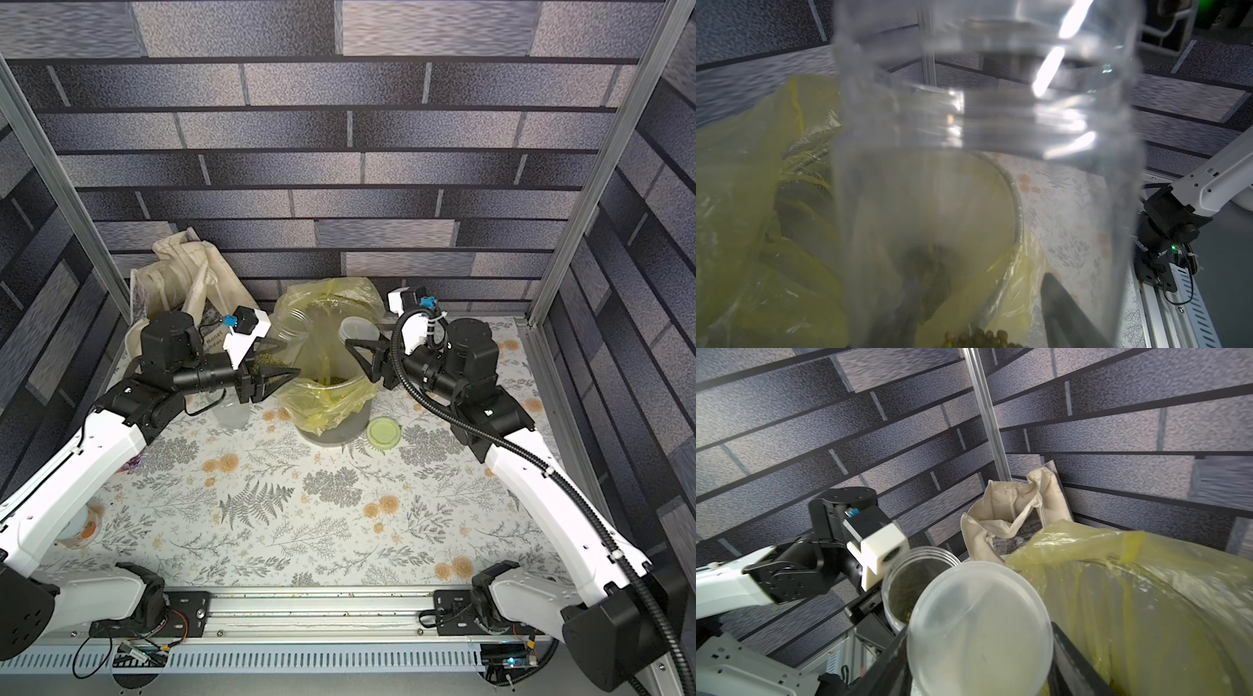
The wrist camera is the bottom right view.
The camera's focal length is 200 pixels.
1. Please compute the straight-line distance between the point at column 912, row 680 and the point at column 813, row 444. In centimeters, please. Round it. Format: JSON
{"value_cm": 65}
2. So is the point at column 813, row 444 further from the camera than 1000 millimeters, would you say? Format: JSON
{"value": false}
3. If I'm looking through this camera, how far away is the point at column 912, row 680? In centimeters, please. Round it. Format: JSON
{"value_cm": 9}
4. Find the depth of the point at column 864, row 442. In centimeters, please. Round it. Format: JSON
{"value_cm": 57}
